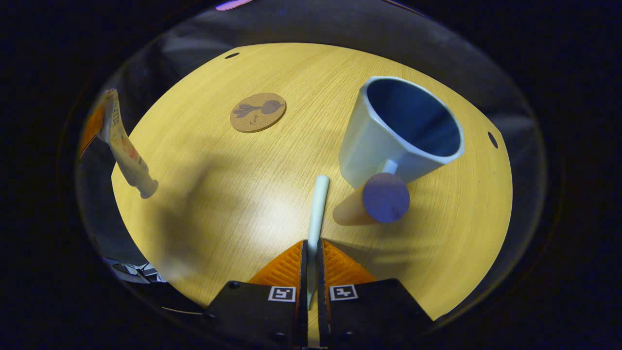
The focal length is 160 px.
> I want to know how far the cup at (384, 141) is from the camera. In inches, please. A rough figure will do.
It's roughly 3 inches from the lens.
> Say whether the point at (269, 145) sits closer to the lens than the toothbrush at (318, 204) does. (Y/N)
N.
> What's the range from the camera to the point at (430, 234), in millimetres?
The point at (430, 234) sits about 140 millimetres away.
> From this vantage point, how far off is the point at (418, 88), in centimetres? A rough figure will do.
Roughly 8 centimetres from the viewpoint.
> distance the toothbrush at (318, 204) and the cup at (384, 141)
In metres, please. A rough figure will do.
Estimated: 0.10 metres.
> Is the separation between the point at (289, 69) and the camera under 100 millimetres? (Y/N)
N.
